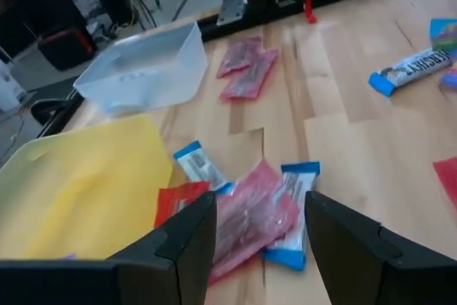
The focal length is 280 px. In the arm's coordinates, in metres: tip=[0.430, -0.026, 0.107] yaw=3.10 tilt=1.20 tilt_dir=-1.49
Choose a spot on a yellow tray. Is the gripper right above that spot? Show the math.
Yellow tray: pixel (65, 205)
Going straight down, the gripper lands at: (302, 301)
Offset right in the image ≈ -0.261 m
Offset up in the image ≈ 0.134 m
Image right, in the arm's axes = (cos(yaw), sin(yaw)) = (cos(3.10), sin(3.10)) = (-0.999, 0.042)
Image up, in the arm's axes = (-sin(yaw), cos(yaw)) = (-0.042, -0.999)
Move = offset right · image right + offset up · image up = -0.261 · (-0.999, 0.042) + 0.134 · (-0.042, -0.999) = (0.255, -0.145) m
Target = tip + move = (0.430, -0.026) + (0.255, -0.145) = (0.685, -0.171) m
Distance to move = √(0.255² + (-0.145)²) = 0.293 m
Lined up (within 0.02 m)? 0.293 ≥ 0.02, so no
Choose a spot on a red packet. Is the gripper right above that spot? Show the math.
Red packet: pixel (244, 86)
Going straight down, the gripper lands at: (302, 301)
Offset right in the image ≈ -0.027 m
Offset up in the image ≈ 0.262 m
Image right, in the arm's axes = (cos(yaw), sin(yaw)) = (cos(3.10), sin(3.10)) = (-0.999, 0.042)
Image up, in the arm's axes = (-sin(yaw), cos(yaw)) = (-0.042, -0.999)
Move = offset right · image right + offset up · image up = -0.027 · (-0.999, 0.042) + 0.262 · (-0.042, -0.999) = (0.016, -0.263) m
Target = tip + move = (0.430, -0.026) + (0.016, -0.263) = (0.446, -0.289) m
Distance to move = √(0.016² + (-0.263)²) = 0.263 m
Lined up (within 0.02 m)? 0.263 ≥ 0.02, so no
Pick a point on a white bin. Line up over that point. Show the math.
White bin: pixel (144, 76)
Going straight down, the gripper lands at: (302, 301)
Offset right in the image ≈ -0.157 m
Offset up in the image ≈ 0.284 m
Image right, in the arm's axes = (cos(yaw), sin(yaw)) = (cos(3.10), sin(3.10)) = (-0.999, 0.042)
Image up, in the arm's axes = (-sin(yaw), cos(yaw)) = (-0.042, -0.999)
Move = offset right · image right + offset up · image up = -0.157 · (-0.999, 0.042) + 0.284 · (-0.042, -0.999) = (0.145, -0.290) m
Target = tip + move = (0.430, -0.026) + (0.145, -0.290) = (0.575, -0.316) m
Distance to move = √(0.145² + (-0.290)²) = 0.324 m
Lined up already (within 0.02 m)? 0.324 ≥ 0.02, so no
